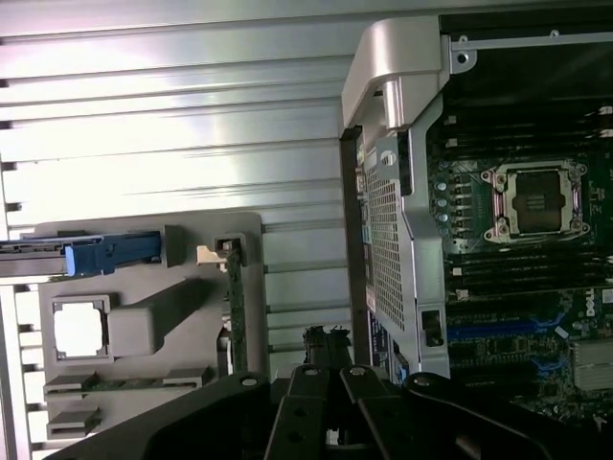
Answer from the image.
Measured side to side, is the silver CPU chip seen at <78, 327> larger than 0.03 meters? Yes.
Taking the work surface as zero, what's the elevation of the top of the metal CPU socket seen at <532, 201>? 0.017 meters.
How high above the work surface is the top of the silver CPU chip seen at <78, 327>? 0.023 meters.
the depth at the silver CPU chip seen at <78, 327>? 0.348 meters.
